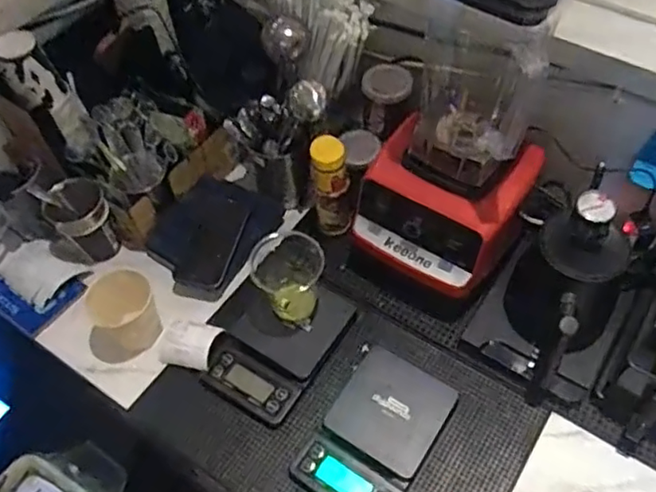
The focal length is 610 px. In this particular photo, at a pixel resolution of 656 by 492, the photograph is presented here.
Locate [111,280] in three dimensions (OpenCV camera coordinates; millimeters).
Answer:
(-276, 44, 794)

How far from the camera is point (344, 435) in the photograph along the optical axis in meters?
0.72

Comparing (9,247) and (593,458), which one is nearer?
(593,458)

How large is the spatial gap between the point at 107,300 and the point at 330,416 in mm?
326

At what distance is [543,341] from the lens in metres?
0.76

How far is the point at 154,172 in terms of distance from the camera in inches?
35.50

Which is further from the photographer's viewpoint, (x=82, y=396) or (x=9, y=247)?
(x=82, y=396)

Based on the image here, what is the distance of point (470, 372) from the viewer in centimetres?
77.7

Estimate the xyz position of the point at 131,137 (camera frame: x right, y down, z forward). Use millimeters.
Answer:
(-274, -152, 867)

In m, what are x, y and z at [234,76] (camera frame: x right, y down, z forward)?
(-0.144, -0.261, 0.948)

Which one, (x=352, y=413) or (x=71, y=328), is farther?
(x=71, y=328)

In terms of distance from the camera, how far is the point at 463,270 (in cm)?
76.6

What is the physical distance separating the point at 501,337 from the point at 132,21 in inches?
25.27

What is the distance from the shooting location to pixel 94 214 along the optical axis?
0.85m

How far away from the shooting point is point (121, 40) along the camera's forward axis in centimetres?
82.4

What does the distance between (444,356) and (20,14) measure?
70.3 centimetres

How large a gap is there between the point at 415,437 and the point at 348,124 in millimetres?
492

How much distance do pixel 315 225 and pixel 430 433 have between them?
1.128 ft

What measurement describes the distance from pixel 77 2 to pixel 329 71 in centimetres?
34.5

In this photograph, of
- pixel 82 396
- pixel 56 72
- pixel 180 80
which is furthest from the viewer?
pixel 82 396

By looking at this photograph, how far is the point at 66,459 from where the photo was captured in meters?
1.16

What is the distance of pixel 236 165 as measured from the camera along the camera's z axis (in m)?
0.97

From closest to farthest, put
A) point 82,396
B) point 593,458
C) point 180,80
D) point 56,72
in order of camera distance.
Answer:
point 593,458 → point 56,72 → point 180,80 → point 82,396
